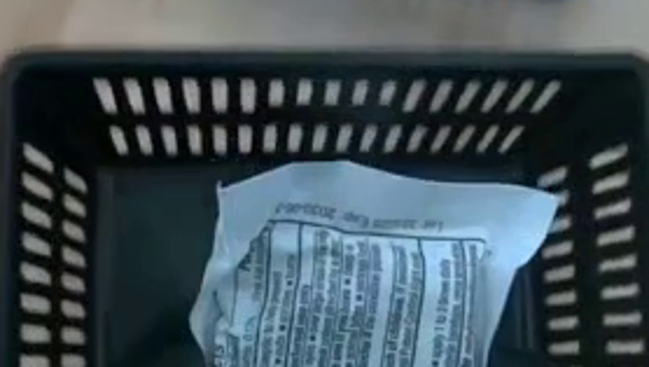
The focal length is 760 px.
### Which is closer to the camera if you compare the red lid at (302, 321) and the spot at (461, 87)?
Not visible

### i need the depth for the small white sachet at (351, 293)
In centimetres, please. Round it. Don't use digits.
Ten centimetres

